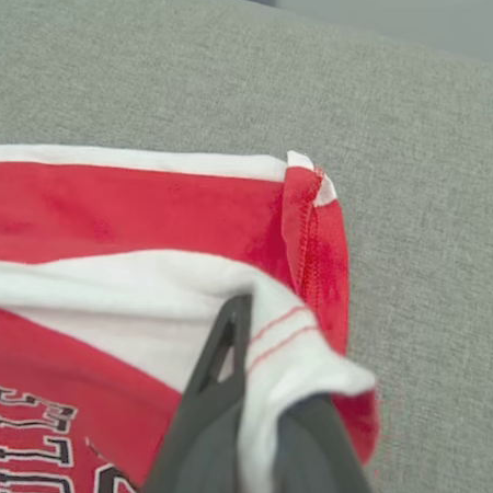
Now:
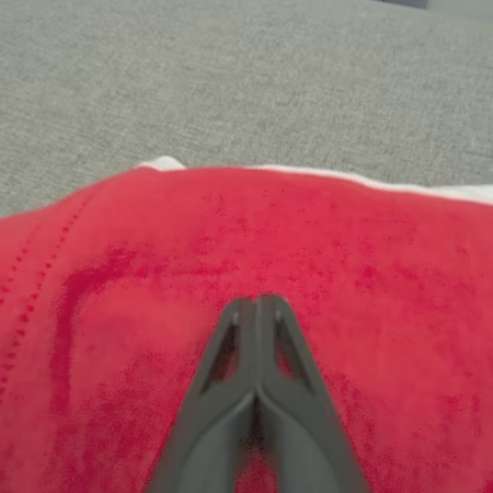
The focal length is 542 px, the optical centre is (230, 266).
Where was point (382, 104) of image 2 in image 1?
[103, 78]
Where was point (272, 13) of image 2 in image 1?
out of view
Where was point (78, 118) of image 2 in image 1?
out of view
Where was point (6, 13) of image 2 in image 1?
out of view
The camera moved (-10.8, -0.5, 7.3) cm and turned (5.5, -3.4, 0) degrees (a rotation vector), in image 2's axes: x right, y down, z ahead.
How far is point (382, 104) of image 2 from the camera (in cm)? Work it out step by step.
Same point in image 1: (103, 78)
Lens distortion: small
Without the rotation = (103, 78) rotated by (-5.5, 3.4, 0) degrees = (140, 136)
Shift in x = 140 - 382 = -242 px
Pixels from centre = 140 - 230 = -90 px
Depth = (focal length · move right - pixels from centre · move ahead) / shift = (542 · (-10.8) - (-90) · 7.3) / (-242) = (-5853.6 - (-657)) / (-242) = -5196.6 / (-242) = 21.5 cm
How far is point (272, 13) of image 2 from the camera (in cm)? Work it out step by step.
Same point in image 1: out of view, so can't triangulate
Estimated depth ≈ 25.5 cm
